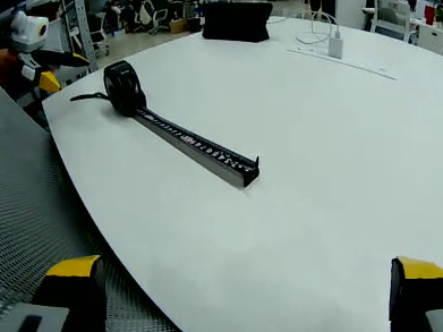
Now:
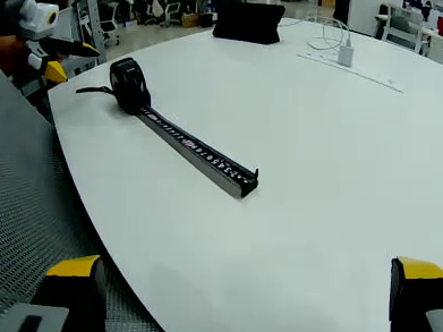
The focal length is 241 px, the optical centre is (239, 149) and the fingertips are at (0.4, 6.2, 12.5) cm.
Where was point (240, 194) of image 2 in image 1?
[242, 183]
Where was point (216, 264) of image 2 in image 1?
[222, 254]
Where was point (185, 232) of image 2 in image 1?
[189, 225]
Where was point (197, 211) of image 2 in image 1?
[200, 203]
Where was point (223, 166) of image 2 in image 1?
[224, 157]
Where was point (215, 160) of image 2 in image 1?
[215, 152]
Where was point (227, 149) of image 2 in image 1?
[225, 142]
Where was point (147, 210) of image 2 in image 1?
[150, 205]
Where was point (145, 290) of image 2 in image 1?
[151, 285]
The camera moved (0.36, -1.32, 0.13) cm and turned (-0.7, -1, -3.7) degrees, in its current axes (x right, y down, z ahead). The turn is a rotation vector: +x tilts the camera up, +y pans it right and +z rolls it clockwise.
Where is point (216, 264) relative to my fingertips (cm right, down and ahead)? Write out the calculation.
Match in image 1: (222, 254)
Lens distortion: too large to triangulate
Depth: about 18.6 cm
Right of the camera: about -1.9 cm
Down from the camera: about 9.7 cm
From the fingertips = (right, down, depth) - fingertips = (-1.9, 9.7, 18.6) - (0.4, 6.2, 12.5) = (-2.3, 3.5, 6.1) cm
Between the fingers? no
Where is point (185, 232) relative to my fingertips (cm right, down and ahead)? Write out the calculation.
Match in image 1: (189, 225)
Lens distortion: too large to triangulate
Depth: about 21.0 cm
Right of the camera: about -5.0 cm
Down from the camera: about 7.7 cm
From the fingertips = (right, down, depth) - fingertips = (-5.0, 7.7, 21.0) - (0.4, 6.2, 12.5) = (-5.4, 1.5, 8.5) cm
Between the fingers? no
